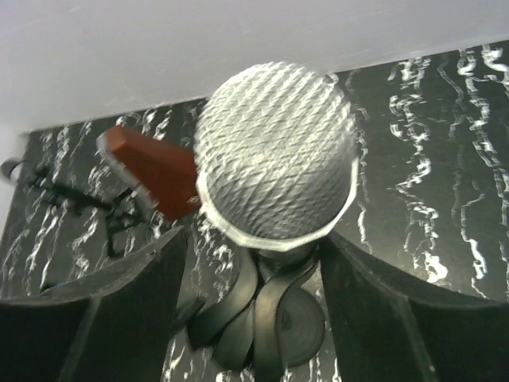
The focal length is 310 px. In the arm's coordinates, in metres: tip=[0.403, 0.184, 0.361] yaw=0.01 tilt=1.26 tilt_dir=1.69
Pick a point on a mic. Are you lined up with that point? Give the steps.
Mic: at (276, 159)
Where the gripper would land if lowered straight down: (325, 290)
Offset right in the picture ≈ 0.024 m, ignoring height (the point only appears left of the landing spot because of the viewpoint)
Offset up in the picture ≈ 0.014 m
Picture right, in the arm's axes = (cos(yaw), sin(yaw)) = (cos(0.01), sin(0.01)) = (1.000, 0.010)
Picture up, in the arm's axes = (-sin(yaw), cos(yaw)) = (-0.010, 1.000)
Move = offset right × picture right + offset up × picture up = 0.024 × (1.000, 0.010) + 0.014 × (-0.010, 1.000) = (0.024, 0.014) m
Target = tip + move = (0.403, 0.184) + (0.024, 0.014) = (0.427, 0.198) m
Distance to move = √(0.024² + 0.014²) = 0.028 m
Lined up (within 0.02 m)? 0.028 ≥ 0.02, so no
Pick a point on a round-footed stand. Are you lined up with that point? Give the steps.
Round-footed stand: at (267, 325)
Where the gripper would land if lowered straight down: (325, 290)
Offset right in the picture ≈ 0.004 m
Offset up in the picture ≈ -0.040 m
Picture right, in the arm's axes = (cos(yaw), sin(yaw)) = (cos(0.01), sin(0.01)) = (1.000, 0.010)
Picture up, in the arm's axes = (-sin(yaw), cos(yaw)) = (-0.010, 1.000)
Move = offset right × picture right + offset up × picture up = 0.004 × (1.000, 0.010) + (-0.040) × (-0.010, 1.000) = (0.004, -0.040) m
Target = tip + move = (0.403, 0.184) + (0.004, -0.040) = (0.407, 0.144) m
Distance to move = √(0.004² + (-0.040)²) = 0.040 m
Lined up (within 0.02 m)? 0.040 ≥ 0.02, so no
